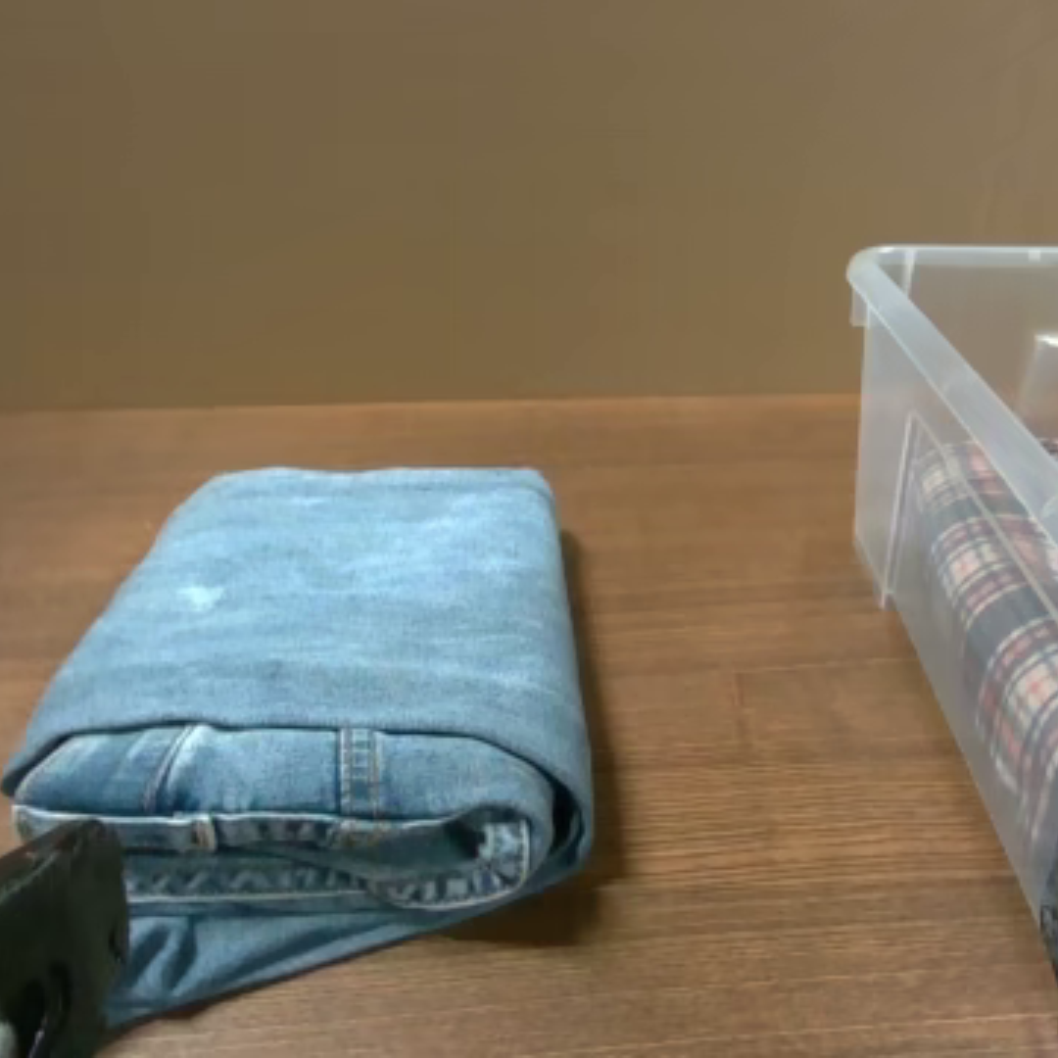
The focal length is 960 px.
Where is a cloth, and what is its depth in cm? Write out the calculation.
Position in the image: (307, 721)
Edges: (15, 803), (569, 626)
Apparent size = sqrt((569 - 15)^2 + (803 - 626)^2) = 582 px
True size: about 17.9 cm
Distance from the camera = focal length * true size / apparent size = 960 * 17.9 / 582 = 29.5 cm
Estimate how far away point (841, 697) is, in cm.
37.1
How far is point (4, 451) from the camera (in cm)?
55.5
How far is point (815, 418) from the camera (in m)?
0.592
